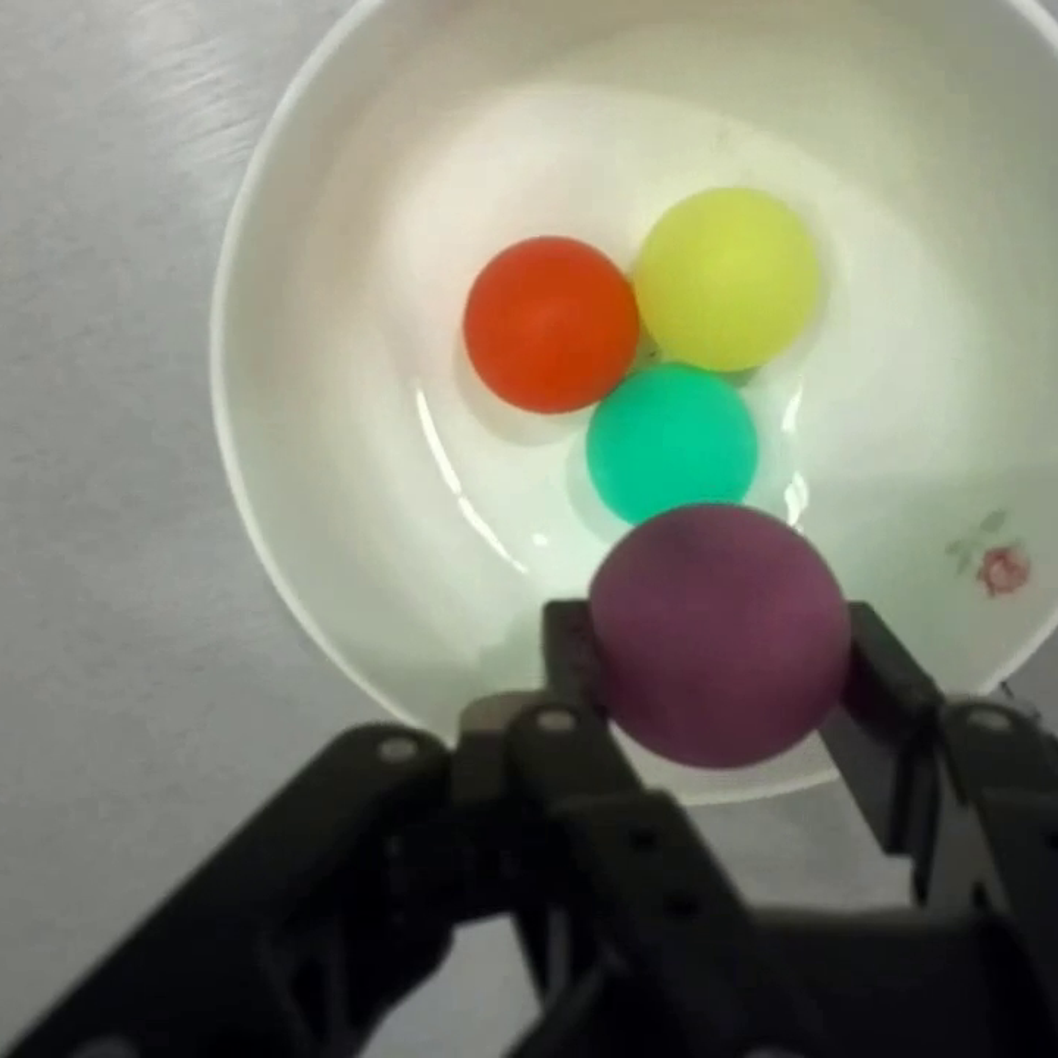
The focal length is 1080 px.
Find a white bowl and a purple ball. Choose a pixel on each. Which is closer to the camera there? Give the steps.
White bowl: pixel (955, 294), depth ~ 24.0 cm
Purple ball: pixel (719, 637), depth ~ 15.0 cm
Depths: 15.0 < 24.0
Answer: purple ball
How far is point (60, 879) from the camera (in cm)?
34.6
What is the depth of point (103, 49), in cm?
26.5
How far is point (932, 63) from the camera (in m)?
0.201
